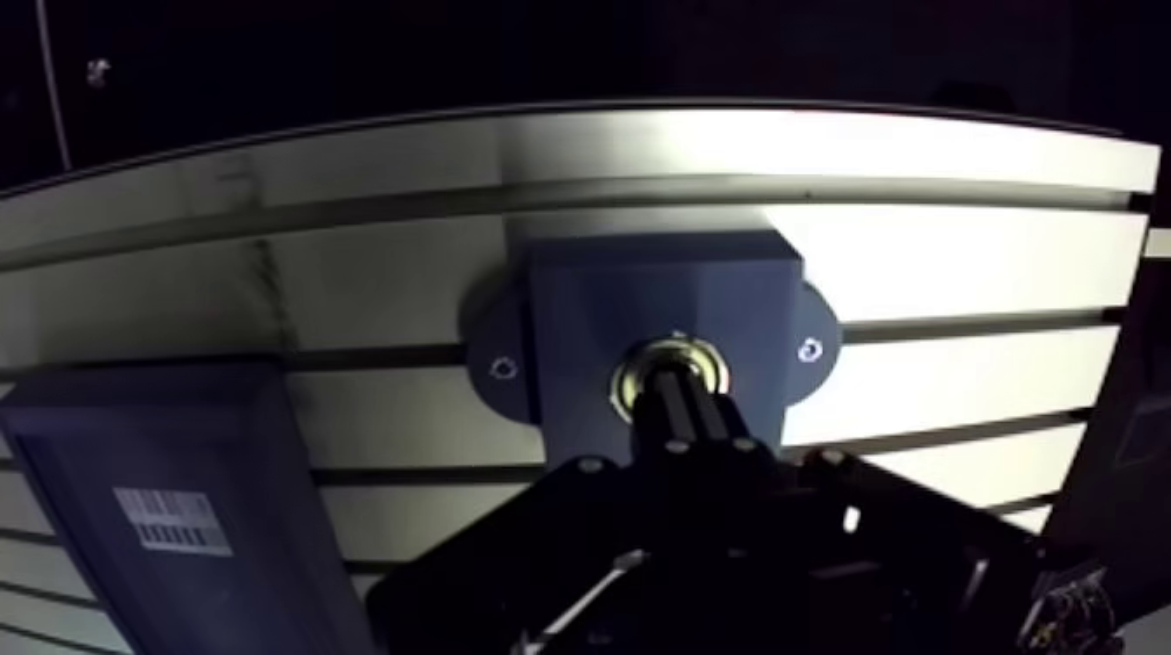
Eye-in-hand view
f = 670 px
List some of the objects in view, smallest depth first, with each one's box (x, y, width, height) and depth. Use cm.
- blue mounting block: [467, 232, 375, 235]; 18.3 cm
- dark blue box: [0, 362, 373, 293]; 23.4 cm

